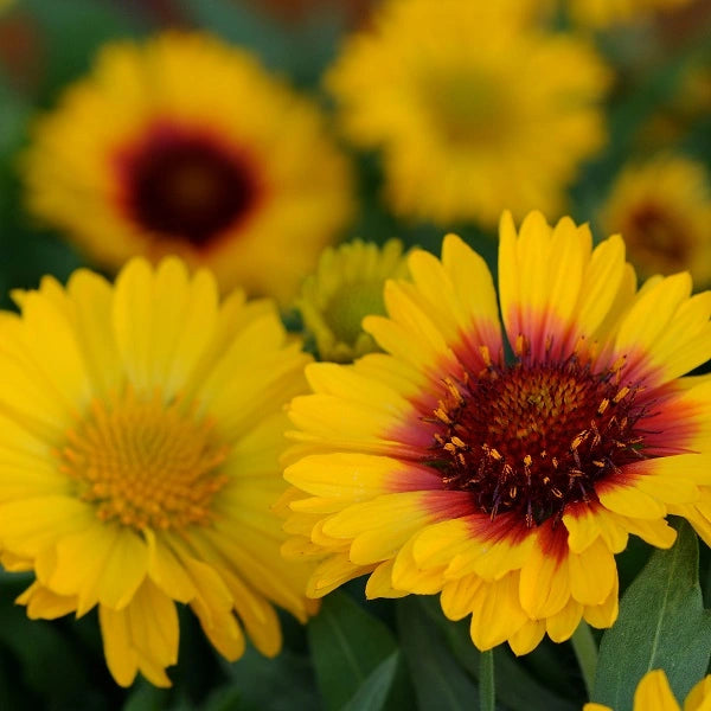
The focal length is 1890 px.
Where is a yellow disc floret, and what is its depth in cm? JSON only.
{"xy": [146, 462], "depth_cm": 29.3}
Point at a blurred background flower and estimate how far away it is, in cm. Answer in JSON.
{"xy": [191, 164], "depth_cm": 45.8}
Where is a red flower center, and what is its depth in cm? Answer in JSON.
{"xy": [537, 436], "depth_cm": 25.4}
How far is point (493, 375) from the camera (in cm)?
26.3
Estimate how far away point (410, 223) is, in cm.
45.7
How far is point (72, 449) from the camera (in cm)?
28.9
